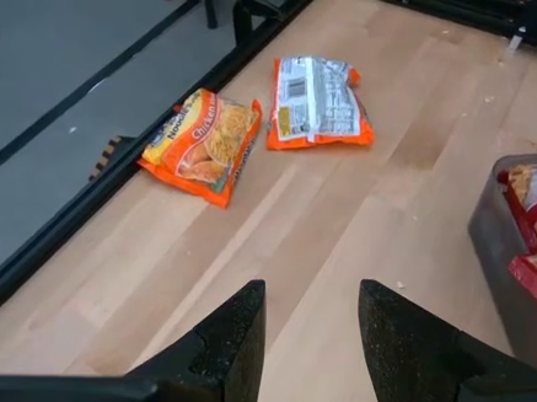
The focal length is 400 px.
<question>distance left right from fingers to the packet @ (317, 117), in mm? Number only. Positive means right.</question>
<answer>39</answer>
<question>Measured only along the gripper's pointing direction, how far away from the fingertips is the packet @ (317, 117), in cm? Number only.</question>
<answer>38.5</answer>
